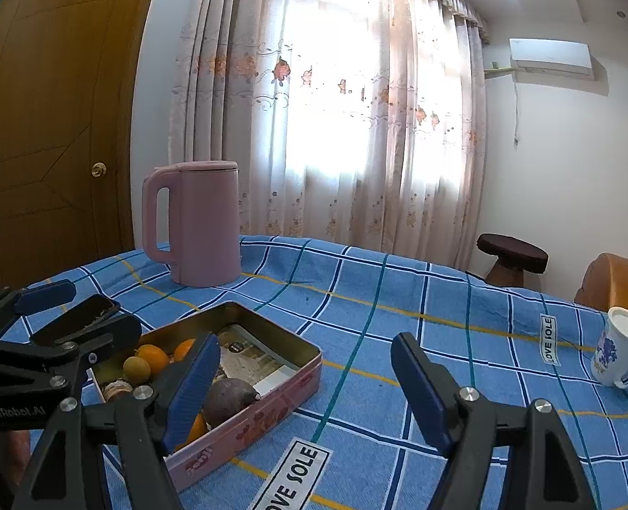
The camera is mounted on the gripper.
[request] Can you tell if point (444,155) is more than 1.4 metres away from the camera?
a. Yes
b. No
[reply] a
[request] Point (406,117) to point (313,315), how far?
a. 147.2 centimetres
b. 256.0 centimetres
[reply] a
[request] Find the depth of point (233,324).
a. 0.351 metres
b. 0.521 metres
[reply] a
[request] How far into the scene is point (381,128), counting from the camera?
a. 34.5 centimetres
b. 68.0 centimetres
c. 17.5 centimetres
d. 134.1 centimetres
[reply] d
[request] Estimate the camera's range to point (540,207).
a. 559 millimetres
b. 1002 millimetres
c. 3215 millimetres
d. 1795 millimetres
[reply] d
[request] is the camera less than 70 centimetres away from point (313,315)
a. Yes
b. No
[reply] a
